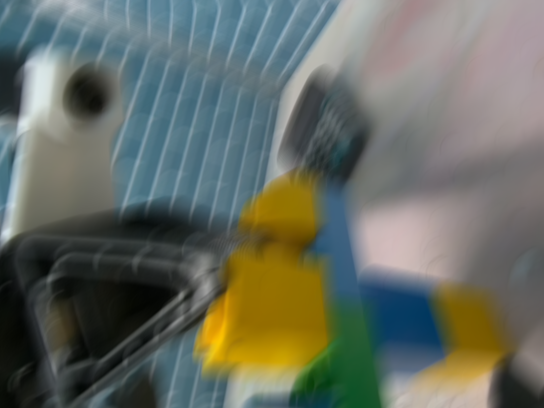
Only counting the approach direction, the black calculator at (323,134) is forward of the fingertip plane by 12.8 inches.
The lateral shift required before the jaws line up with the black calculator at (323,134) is 0.2 inches to the right.
